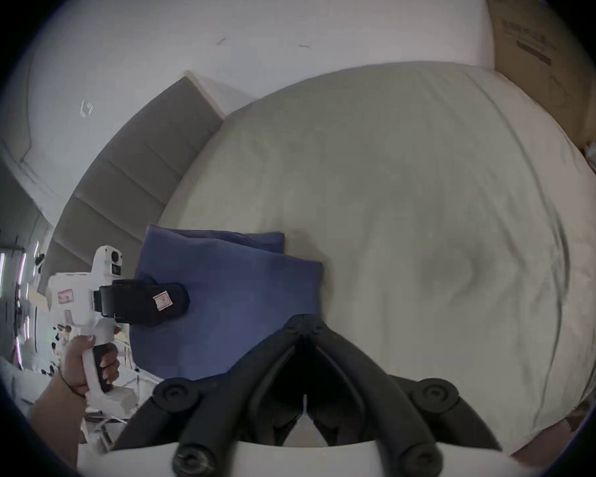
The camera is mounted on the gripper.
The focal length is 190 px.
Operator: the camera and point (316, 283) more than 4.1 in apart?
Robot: yes
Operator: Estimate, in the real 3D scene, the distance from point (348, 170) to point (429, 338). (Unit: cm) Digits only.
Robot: 26.9
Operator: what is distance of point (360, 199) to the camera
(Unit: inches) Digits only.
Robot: 10.3
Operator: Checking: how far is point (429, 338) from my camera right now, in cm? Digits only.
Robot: 14.7
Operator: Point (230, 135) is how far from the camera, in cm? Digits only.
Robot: 65.0
